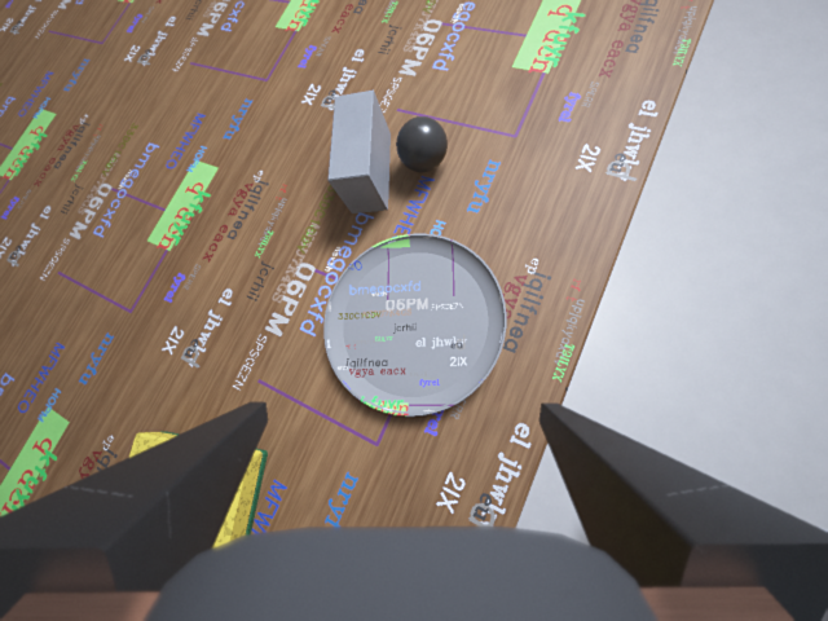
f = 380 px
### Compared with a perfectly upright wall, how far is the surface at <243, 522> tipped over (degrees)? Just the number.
1

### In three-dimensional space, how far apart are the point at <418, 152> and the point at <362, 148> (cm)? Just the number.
4.0

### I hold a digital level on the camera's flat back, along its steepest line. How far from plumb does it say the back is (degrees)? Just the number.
70

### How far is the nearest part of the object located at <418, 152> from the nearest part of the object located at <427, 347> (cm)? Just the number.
5.1

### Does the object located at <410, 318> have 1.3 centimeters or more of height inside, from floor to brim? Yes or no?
No.

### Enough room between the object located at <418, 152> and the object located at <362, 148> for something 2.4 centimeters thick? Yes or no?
No.

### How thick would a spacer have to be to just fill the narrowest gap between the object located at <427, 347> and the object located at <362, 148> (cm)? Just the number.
3.0

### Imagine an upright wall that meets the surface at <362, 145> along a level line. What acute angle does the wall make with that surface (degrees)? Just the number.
88

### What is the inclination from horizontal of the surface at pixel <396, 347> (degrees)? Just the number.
0

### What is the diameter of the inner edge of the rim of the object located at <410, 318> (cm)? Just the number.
13.0

